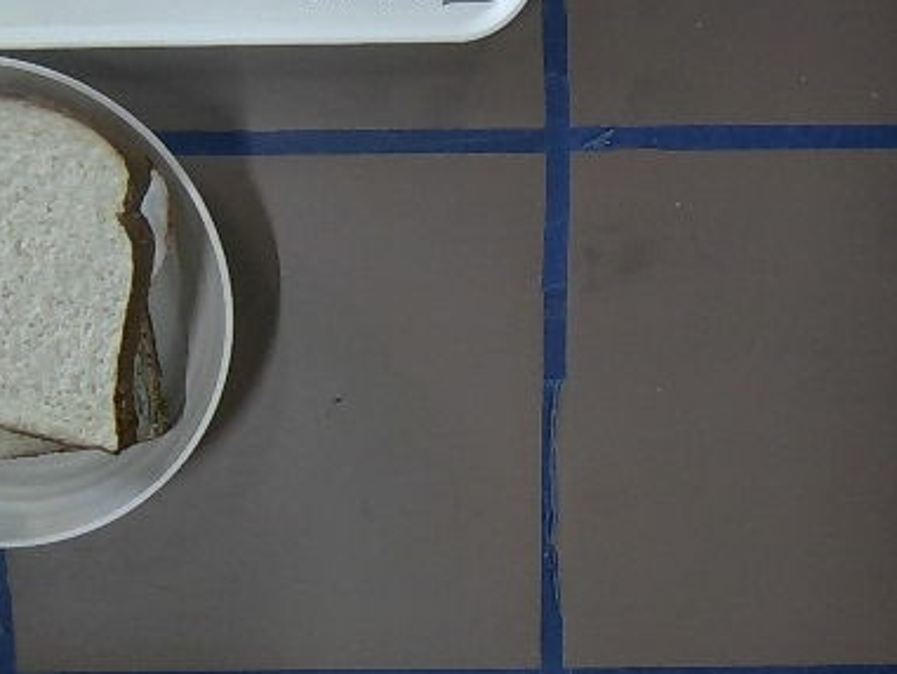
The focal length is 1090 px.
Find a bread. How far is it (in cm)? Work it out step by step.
Pixel: (12, 269)
Opposite edges: (7, 426), (33, 100)
Size in pixels = √((33 − 7)² + (426 − 100)²) = 327 px
Physical size ≈ 13.1 cm
Distance = focal length × physical size / size in pixels = 1090 × 13.1 / 327 = 43.7 cm
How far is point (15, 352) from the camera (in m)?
0.427
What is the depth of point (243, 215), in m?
0.455
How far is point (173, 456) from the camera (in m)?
0.446
